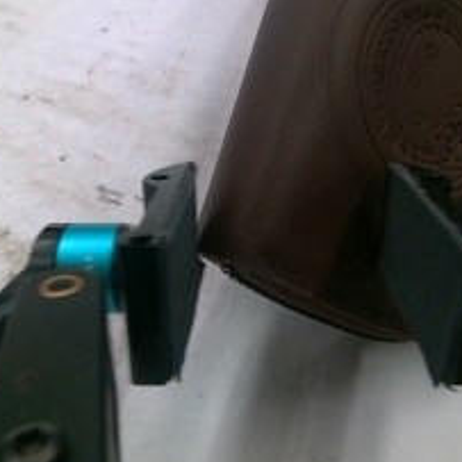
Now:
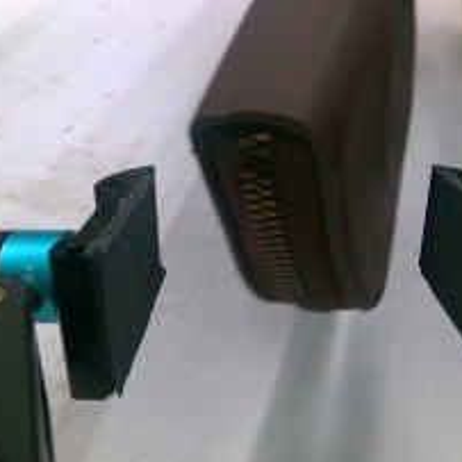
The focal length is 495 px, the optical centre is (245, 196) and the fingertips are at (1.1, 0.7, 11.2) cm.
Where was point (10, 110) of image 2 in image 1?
[36, 2]
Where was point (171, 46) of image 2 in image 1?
out of view
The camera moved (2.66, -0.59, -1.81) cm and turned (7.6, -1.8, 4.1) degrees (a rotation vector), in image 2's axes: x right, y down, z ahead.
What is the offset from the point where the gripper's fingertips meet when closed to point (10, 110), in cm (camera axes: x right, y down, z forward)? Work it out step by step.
Match in image 1: (36, 2)
Lens distortion: small
Corrected for the turn = (36, 2) rotated by (-7.6, 1.8, -4.1) degrees = (52, 90)
Shift in x = 52 - 10 = 42 px
Pixels from centre = 52 - 245 = -193 px
Depth = (focal length · move right - pixels from centre · move ahead) / shift = (495 · 2.66 - (-193) · (-1.81)) / 42 = (1316.7 - 349.33) / 42 = 967.37 / 42 = 23.0 cm
Right of the camera = (x - centre x) · depth / focal length = (10 - 245) · 23.0 / 495 = -10.9 cm
Down from the camera = (y - centre y) · depth / focal length = (110 - 196) · 23.0 / 495 = -4.0 cm
From the fingertips = (right, down, depth) - fingertips = (-10.9, -4.0, 23.0) - (1.1, 0.7, 11.2) = (-12.0, -4.7, 11.8) cm
Would the fingertips close on that exact spot? no
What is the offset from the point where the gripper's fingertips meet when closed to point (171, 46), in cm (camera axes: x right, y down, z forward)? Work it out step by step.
Match in image 1: out of view, so can't triangulate
Depth by eye ≈ 28.8 cm
Right of the camera = (x - centre x) · depth / focal length = (171 - 245) · 28.8 / 495 = -4.3 cm
Down from the camera = (y - centre y) · depth / focal length = (46 - 196) · 28.8 / 495 = -8.7 cm
From the fingertips = (right, down, depth) - fingertips = (-4.3, -8.7, 28.8) - (1.1, 0.7, 11.2) = (-5.4, -9.4, 17.6) cm
Would the fingertips close on that exact spot? no
